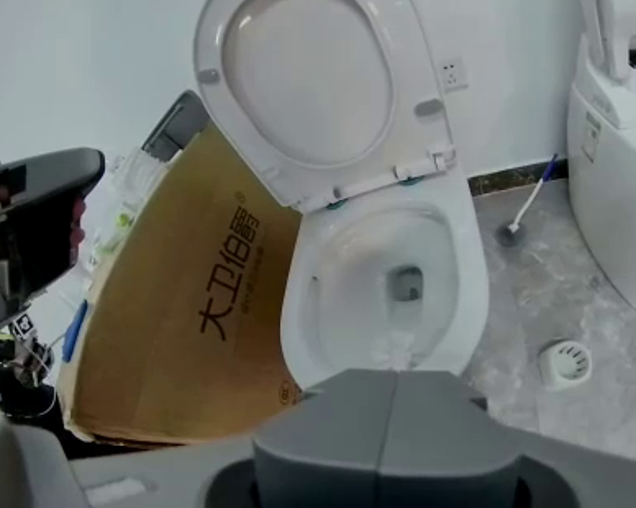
<question>what depth is the spot located at (404, 284) at
Use centimetres. Number only.</question>
<answer>59.6</answer>
<question>Find the depth of pixel (487, 153). Use centimetres. Number only.</question>
<answer>65.3</answer>
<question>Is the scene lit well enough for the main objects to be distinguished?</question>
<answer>Yes, the scene is brightly lit and the main objects can be distinguished clearly.</answer>
<question>Is it pixel (386, 192) or pixel (213, 267) that's closer to the camera?</question>
<answer>pixel (386, 192)</answer>
<question>Roughly how far is pixel (200, 112) from the spot located at (404, 284) in the actual scene? Use centimetres. Number only.</question>
<answer>66.5</answer>
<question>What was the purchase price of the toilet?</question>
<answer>The purchase price of the toilet cannot be determined from the photo.</answer>
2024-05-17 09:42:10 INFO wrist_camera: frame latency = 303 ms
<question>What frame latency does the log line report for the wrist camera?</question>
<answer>The log line reports a frame latency of 303 ms.</answer>
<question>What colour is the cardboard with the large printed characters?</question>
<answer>Brown.</answer>
